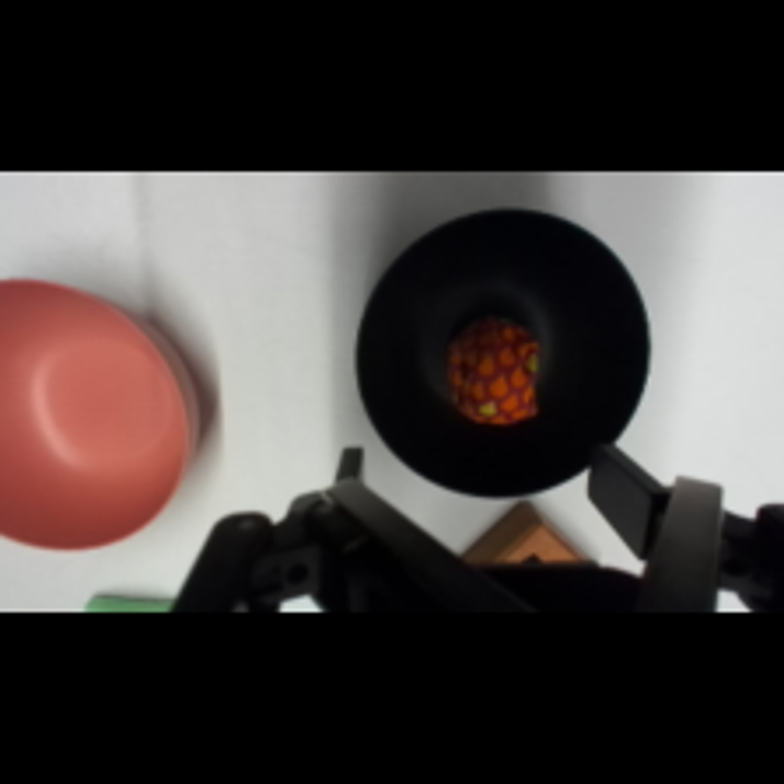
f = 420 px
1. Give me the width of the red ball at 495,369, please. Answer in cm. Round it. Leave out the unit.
6
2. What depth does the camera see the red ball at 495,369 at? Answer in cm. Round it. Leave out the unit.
28
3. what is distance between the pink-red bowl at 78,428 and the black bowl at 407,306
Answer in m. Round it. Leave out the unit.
0.27
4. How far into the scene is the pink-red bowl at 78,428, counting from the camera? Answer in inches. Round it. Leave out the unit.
13
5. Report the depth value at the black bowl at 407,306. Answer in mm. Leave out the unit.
296
